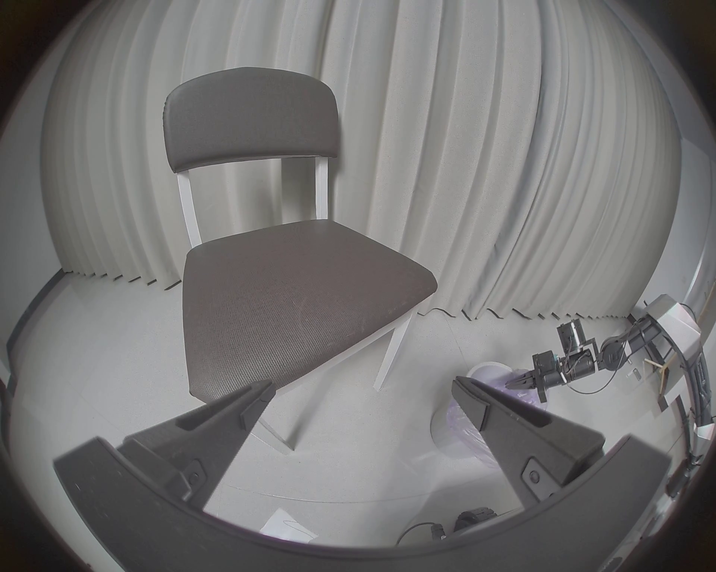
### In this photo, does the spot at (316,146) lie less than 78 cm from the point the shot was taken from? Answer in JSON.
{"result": true}

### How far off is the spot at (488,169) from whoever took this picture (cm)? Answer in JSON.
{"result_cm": 55.1}

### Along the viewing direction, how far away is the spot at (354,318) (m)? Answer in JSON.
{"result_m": 0.222}

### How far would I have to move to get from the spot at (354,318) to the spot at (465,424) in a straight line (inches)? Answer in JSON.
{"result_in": 14.6}

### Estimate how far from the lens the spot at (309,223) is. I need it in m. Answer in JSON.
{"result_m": 0.471}

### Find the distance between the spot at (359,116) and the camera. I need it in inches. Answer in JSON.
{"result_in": 17.5}

